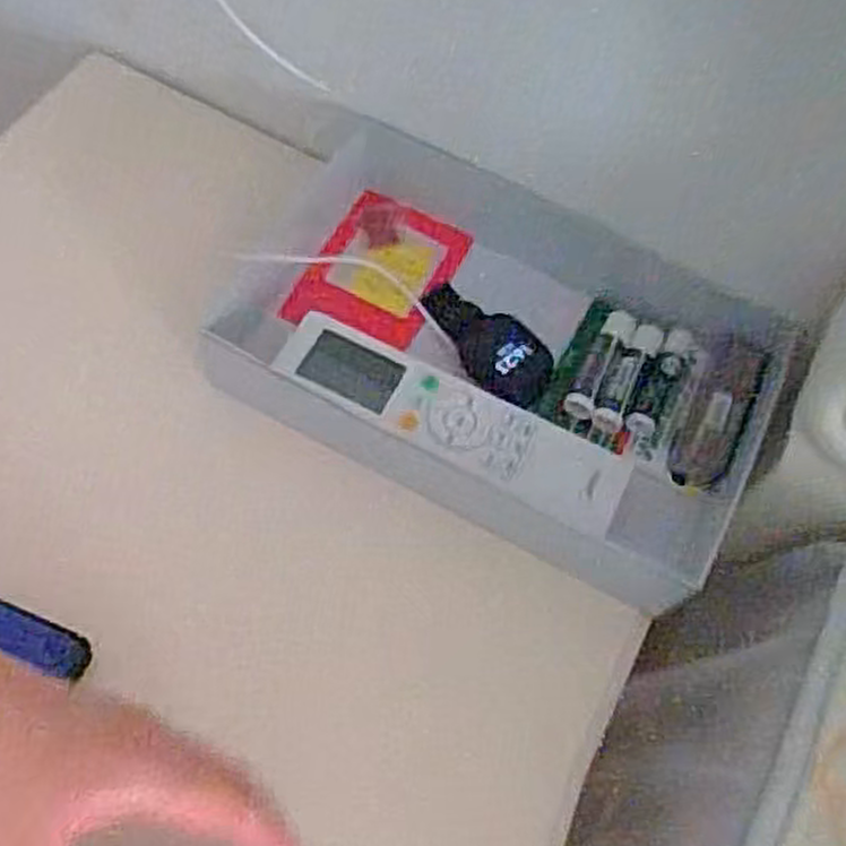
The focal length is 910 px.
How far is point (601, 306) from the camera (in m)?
0.462
